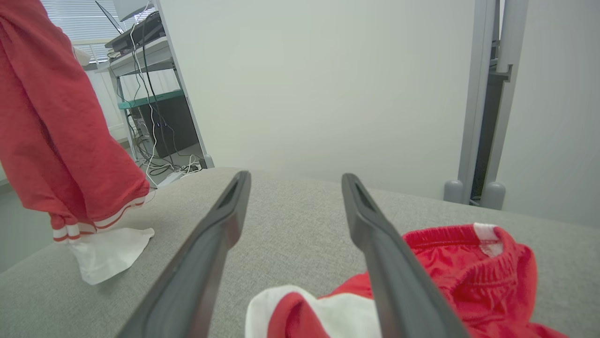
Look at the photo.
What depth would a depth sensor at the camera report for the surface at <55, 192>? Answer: 22.0 centimetres
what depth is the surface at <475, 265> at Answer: 13.7 centimetres
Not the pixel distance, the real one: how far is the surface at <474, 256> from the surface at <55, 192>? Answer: 39.8 centimetres
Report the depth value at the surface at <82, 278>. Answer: 26.9 centimetres
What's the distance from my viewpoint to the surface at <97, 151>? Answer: 23.5 centimetres
